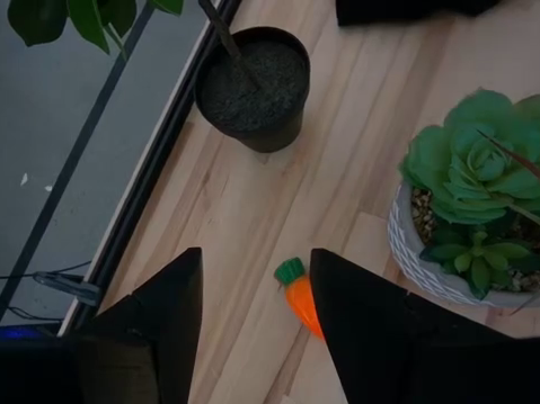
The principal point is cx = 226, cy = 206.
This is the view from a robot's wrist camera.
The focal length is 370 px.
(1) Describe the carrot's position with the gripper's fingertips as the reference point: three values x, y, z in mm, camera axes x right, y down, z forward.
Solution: (54, 51, 259)
